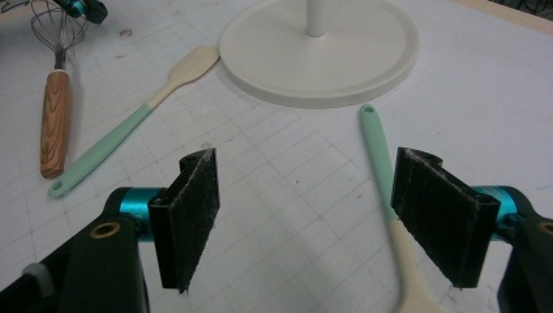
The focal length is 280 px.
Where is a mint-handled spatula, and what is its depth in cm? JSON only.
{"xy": [200, 59], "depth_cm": 30.5}
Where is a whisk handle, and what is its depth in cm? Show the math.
Pixel: (56, 106)
Edges: (41, 123), (67, 125)
Apparent span = sqrt((67 - 41)^2 + (125 - 123)^2) = 26 px
Actual span: about 2.2 cm
Distance from the camera = focal length * actual span / apparent span = 280 * 2.2 / 26 = 23.7 cm
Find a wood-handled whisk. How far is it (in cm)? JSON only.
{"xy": [58, 29], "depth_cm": 38.5}
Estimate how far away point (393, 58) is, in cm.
26.2
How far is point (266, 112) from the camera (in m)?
0.248
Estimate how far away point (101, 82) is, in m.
0.299
